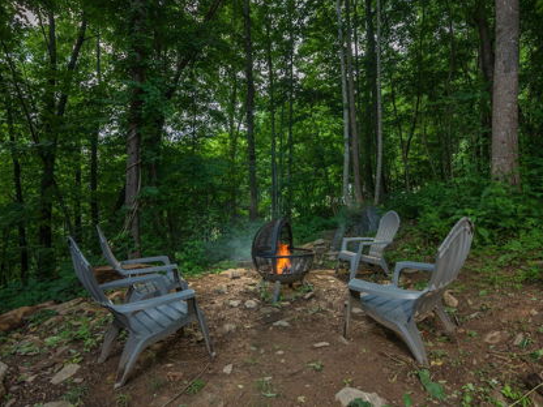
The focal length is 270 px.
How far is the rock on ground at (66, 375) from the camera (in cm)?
202.7
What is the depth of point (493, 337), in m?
2.096
